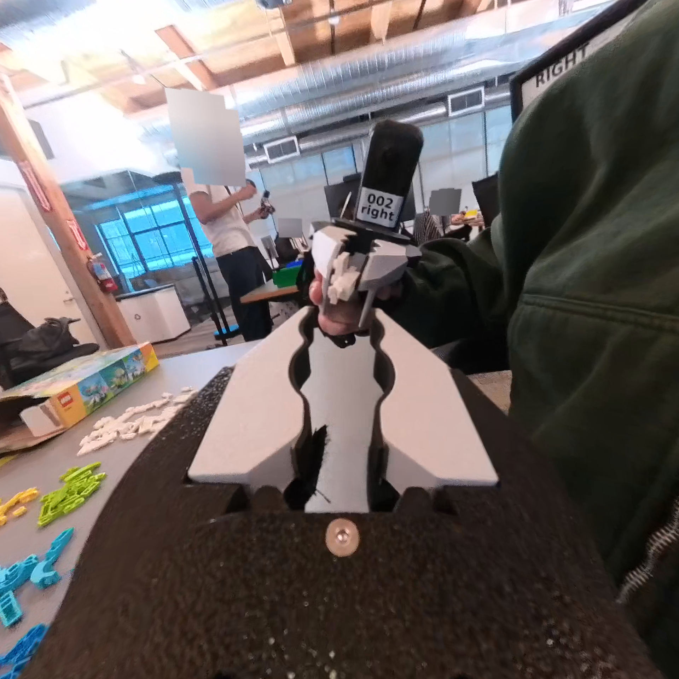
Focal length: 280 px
[request] Does the point at [260, 311] appear closer to the camera than the point at [27, 271] in this picture? Yes or no?
[reply] Yes
[request] What distance separates the point at [25, 302] from the camera, in feet? Reply in plain English.
[reply] The depth is 11.8 feet.
[request] Can you measure the point at [27, 271] to the point at [25, 302], in feet? Reply in plain English.
[reply] approx 1.4 feet
[request] Would you say the point at [436, 373] sits under 0.5 feet away from the camera? Yes or no?
[reply] Yes
[request] Let me know whether the point at [392, 61] is farther from the camera than 6.4 feet. Yes or no?
[reply] Yes
[request] Find the distance between the point at [283, 331] and the camera. [feet] Reply in plain English.
[reply] Approximately 0.4 feet.
